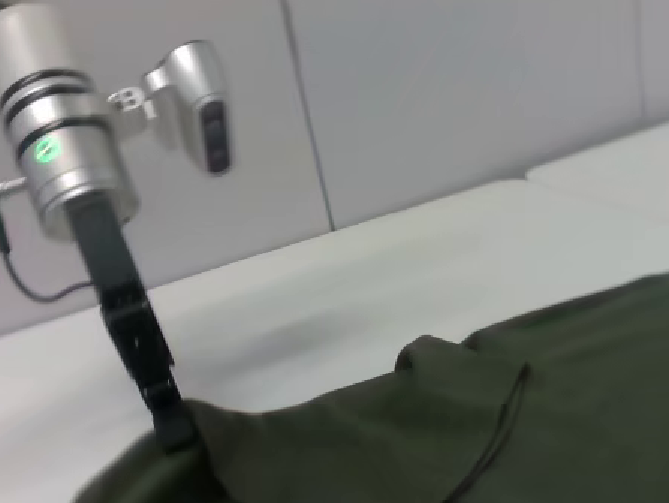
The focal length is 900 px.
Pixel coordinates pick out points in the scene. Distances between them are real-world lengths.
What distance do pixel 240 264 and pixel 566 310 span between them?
0.385 m

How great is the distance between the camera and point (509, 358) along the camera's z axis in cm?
57.7

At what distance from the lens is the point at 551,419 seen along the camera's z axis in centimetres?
50.1

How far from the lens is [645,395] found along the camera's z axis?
1.647ft

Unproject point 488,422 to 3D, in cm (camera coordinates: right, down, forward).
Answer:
(8.8, 9.8, 51.0)

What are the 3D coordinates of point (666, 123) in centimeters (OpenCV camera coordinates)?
(38.2, -14.7, 104.3)

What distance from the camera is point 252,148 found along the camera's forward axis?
902 mm

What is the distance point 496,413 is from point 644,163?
0.492 meters

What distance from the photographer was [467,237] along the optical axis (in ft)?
2.734

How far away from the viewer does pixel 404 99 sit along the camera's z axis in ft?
3.096

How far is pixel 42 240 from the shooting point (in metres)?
0.854

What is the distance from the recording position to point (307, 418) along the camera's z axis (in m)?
0.557

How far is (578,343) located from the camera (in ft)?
1.894

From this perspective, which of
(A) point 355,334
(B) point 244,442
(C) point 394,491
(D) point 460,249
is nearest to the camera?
(C) point 394,491

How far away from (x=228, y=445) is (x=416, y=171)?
0.493 meters

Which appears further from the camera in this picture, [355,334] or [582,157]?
[582,157]

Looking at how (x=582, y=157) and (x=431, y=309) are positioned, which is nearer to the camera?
(x=431, y=309)

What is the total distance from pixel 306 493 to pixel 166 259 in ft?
1.500

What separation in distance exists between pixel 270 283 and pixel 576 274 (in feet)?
0.938

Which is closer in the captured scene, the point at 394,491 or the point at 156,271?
the point at 394,491

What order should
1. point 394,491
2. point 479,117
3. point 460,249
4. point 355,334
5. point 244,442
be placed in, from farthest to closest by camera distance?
point 479,117 > point 460,249 > point 355,334 > point 244,442 > point 394,491

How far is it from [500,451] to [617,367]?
10.5 centimetres

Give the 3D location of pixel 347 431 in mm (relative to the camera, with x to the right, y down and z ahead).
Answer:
(8, 107, 532)
